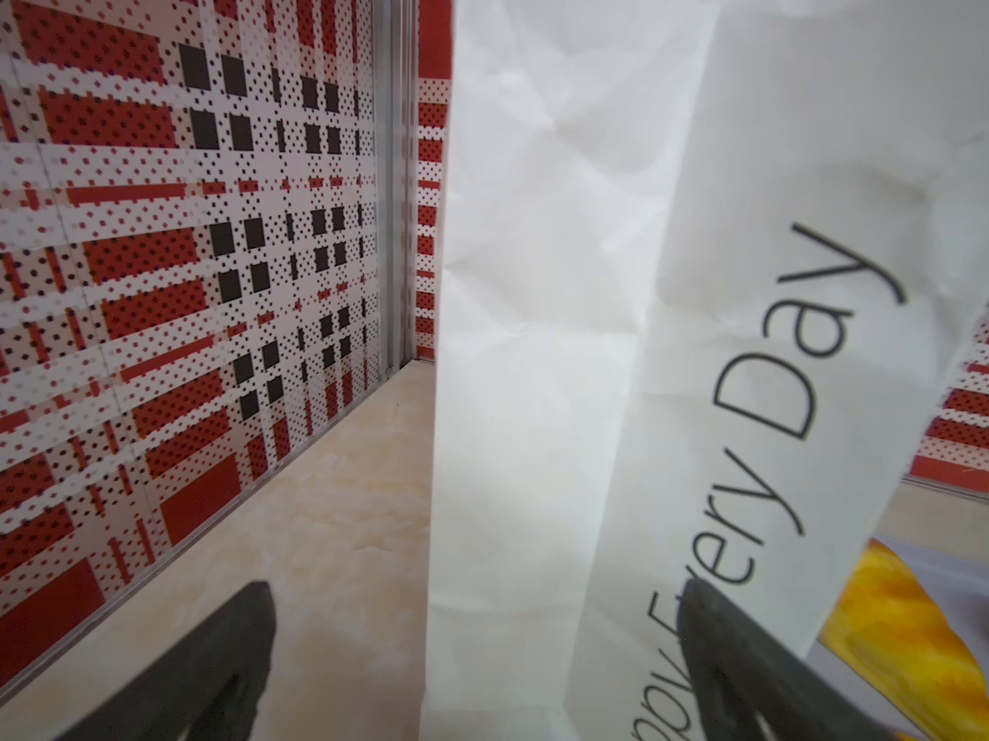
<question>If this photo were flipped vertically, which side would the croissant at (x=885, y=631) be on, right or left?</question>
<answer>right</answer>
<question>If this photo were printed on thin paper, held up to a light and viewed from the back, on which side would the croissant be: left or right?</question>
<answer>left</answer>
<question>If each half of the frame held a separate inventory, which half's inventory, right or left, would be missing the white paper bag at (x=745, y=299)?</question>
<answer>left</answer>
